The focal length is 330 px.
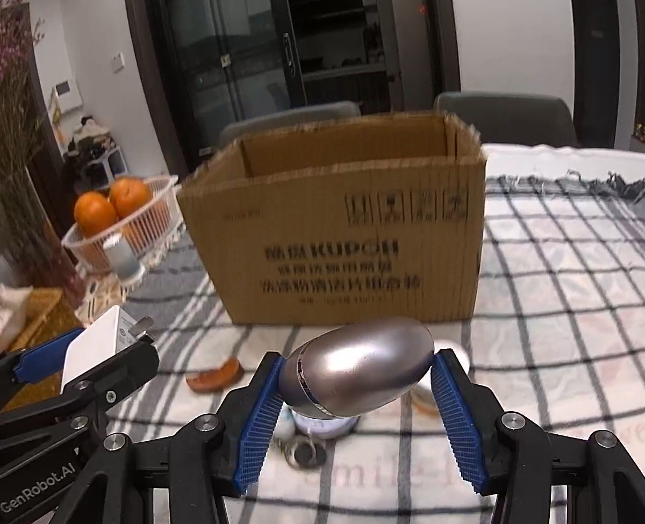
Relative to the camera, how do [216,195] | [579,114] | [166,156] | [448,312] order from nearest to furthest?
[216,195], [448,312], [166,156], [579,114]

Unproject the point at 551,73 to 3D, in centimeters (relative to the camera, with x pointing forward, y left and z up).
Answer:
(106.2, -101.0, 88.5)

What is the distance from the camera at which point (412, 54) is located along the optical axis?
1.366 metres

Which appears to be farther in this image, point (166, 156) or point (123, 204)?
point (166, 156)

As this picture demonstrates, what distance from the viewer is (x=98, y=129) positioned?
5.002ft

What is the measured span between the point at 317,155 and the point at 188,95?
1619 millimetres

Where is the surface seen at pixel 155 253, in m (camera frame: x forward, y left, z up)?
(0.508, 0.282, 0.015)

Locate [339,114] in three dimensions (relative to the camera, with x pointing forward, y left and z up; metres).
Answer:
(0.686, -0.032, 0.327)

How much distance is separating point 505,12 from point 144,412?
1686 millimetres

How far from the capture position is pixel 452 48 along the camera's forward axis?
44.27 inches

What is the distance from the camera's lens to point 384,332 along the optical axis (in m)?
0.096

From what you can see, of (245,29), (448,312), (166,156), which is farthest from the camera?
(166,156)

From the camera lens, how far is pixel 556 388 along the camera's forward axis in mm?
192

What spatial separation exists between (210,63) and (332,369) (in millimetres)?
1803

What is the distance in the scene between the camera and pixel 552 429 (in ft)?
0.552

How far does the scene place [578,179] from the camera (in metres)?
0.446

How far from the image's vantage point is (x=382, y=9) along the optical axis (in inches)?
49.50

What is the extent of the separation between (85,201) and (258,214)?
1.777 ft

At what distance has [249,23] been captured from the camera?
50.15 inches

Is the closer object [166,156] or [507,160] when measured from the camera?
[507,160]

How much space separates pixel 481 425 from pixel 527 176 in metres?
0.548

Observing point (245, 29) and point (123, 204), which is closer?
point (123, 204)

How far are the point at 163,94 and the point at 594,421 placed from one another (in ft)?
6.627
